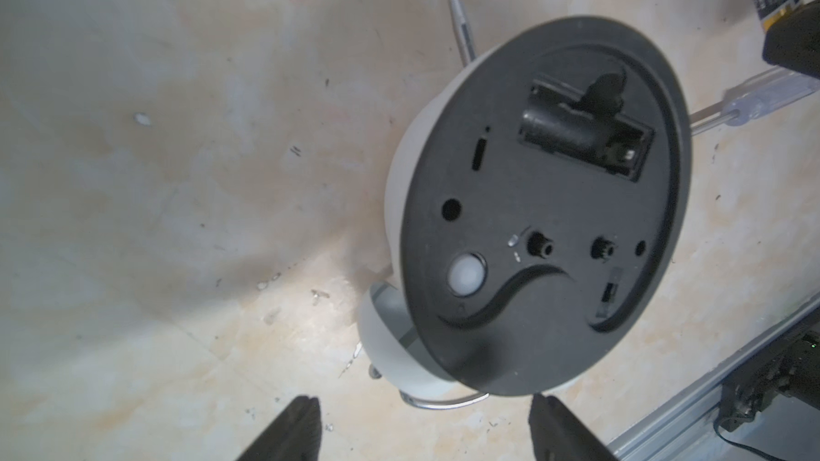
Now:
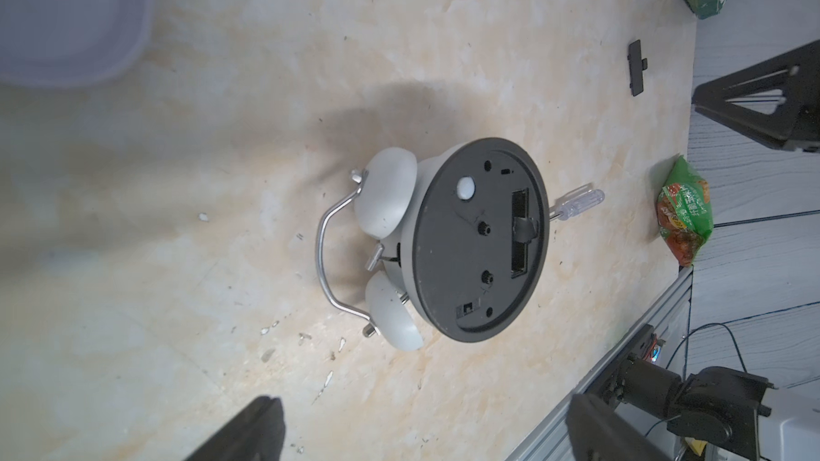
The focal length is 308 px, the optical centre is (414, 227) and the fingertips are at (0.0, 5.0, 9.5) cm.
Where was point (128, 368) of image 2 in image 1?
[89, 326]
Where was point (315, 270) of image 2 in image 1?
[325, 202]
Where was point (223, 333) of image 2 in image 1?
[205, 286]
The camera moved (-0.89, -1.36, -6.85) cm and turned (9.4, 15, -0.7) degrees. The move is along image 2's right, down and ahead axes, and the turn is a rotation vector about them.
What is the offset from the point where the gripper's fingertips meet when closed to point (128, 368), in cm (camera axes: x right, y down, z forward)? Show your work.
Match in image 1: (89, 326)
Lens distortion: small
With the camera's turn undone = (89, 326) rotated by (-9.4, -15, 0.7) degrees = (-210, 443)
Shift in x = -210 - 128 = -338 px
Pixels from centre = -210 - 414 = -624 px
Depth = (focal length · move right - pixels from centre · move ahead) / shift = (308 · (-0.89) - (-624) · (-6.85)) / (-338) = (-274.12 - 4274.4) / (-338) = -4548.52 / (-338) = 13.5 cm
Right of the camera ≈ -12.6 cm
Down from the camera ≈ 5.8 cm
Offset = (right, down, depth) - fingertips = (-12.6, 5.8, 13.5) - (0.0, 5.0, 9.5) = (-12.6, 0.8, 4.0) cm
Would closing now pinch that exact spot? no
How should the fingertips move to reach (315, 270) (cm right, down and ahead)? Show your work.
Match in image 1: (325, 202)
Lens distortion: small
With the camera's turn undone = (325, 202) rotated by (-9.4, -15, 0.7) degrees = (228, 251)
Shift in x = 228 - 315 = -87 px
Pixels from centre = 228 - 414 = -186 px
Depth = (focal length · move right - pixels from centre · move ahead) / shift = (308 · (-0.89) - (-186) · (-6.85)) / (-87) = (-274.12 - 1274.1) / (-87) = -1548.22 / (-87) = 17.8 cm
Right of the camera ≈ -5.7 cm
Down from the camera ≈ 2.3 cm
Offset = (right, down, depth) - fingertips = (-5.7, 2.3, 17.8) - (0.0, 5.0, 9.5) = (-5.7, -2.7, 8.3) cm
Would closing now pinch that exact spot? no
